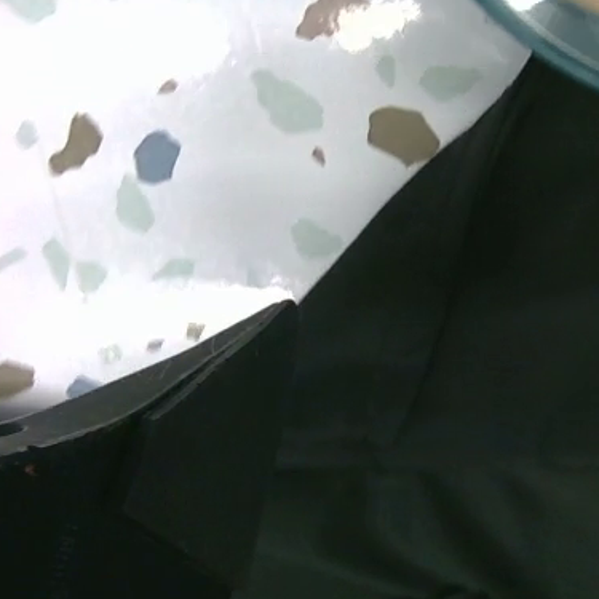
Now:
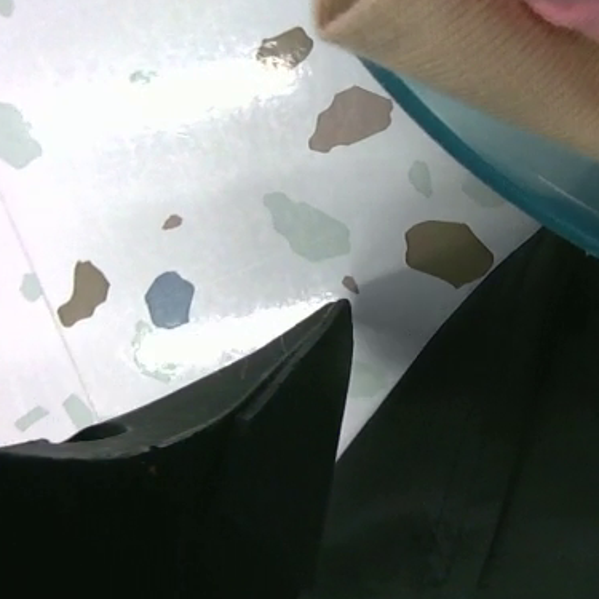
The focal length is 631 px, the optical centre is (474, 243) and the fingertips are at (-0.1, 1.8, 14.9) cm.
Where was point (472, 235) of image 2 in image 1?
[424, 122]
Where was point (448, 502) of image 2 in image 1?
[384, 348]
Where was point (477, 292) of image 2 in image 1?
[421, 173]
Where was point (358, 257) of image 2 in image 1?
[328, 133]
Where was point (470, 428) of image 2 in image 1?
[407, 284]
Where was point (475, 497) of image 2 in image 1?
[409, 344]
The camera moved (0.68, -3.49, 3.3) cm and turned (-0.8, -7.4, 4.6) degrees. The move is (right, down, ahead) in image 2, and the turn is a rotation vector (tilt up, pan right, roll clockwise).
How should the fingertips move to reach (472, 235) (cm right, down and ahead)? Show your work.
Same point in image 1: (424, 122)
Lens distortion: small
With the camera's turn undone = (424, 122) rotated by (0.8, 7.4, -4.6) degrees = (496, 114)
Disparity in y = 114 - 235 = -121 px
Pixels from centre = 114 - 243 = -129 px
Depth = (focal length × move down - pixels from centre × move ahead) / disparity = (631 × (-3.49) - (-129) × 3.3) / (-121) = (-2202.19 - (-425.7)) / (-121) = -1776.49 / (-121) = 14.7 cm
Right of the camera = (x - centre x) × depth / focal length = (472 - 474) × 14.7 / 631 = 0.0 cm
Down from the camera = (y - centre y) × depth / focal length = (235 - 243) × 14.7 / 631 = -0.2 cm
Offset = (right, down, depth) - fingertips = (0.0, -0.2, 14.7) - (-0.1, 1.8, 14.9) = (0.1, -2.0, -0.2) cm
Between the fingers? maybe
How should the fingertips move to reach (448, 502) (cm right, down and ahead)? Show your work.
Same point in image 1: (384, 348)
Lens distortion: small
With the camera's turn undone = (384, 348) rotated by (0.8, 7.4, -4.6) degrees = (474, 342)
Disparity in y = 342 - 502 = -160 px
Pixels from centre = 342 - 243 = 99 px
Depth = (focal length × move down - pixels from centre × move ahead) / disparity = (631 × (-3.49) - 99 × 3.3) / (-160) = (-2202.19 - 326.7) / (-160) = -2528.89 / (-160) = 15.8 cm
Right of the camera = (x - centre x) × depth / focal length = (448 - 474) × 15.8 / 631 = -0.7 cm
Down from the camera = (y - centre y) × depth / focal length = (502 - 243) × 15.8 / 631 = 6.5 cm
Offset = (right, down, depth) - fingertips = (-0.7, 6.5, 15.8) - (-0.1, 1.8, 14.9) = (-0.6, 4.7, 0.9) cm
Between the fingers? no
